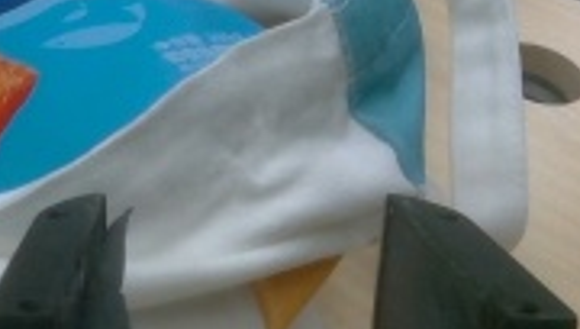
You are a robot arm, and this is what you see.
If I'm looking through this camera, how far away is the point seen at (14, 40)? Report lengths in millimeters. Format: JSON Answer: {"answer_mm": 205}
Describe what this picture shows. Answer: A close-up from a gripper with two dark fingers shows a white cloth item with teal and mustard-yellow parts, beside a bright blue printed item, on a light wooden surface.
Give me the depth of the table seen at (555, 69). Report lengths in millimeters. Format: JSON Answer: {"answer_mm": 400}
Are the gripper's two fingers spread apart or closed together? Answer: The gripper's two fingers are spread apart.
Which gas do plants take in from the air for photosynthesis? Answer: Carbon dioxide
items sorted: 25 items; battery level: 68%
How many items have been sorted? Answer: 25 items have been sorted.
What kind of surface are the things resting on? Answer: They are resting on a light wood surface.
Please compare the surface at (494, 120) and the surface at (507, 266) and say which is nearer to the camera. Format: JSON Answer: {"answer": "surface at (507, 266)"}
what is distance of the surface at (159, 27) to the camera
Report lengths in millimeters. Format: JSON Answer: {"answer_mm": 219}
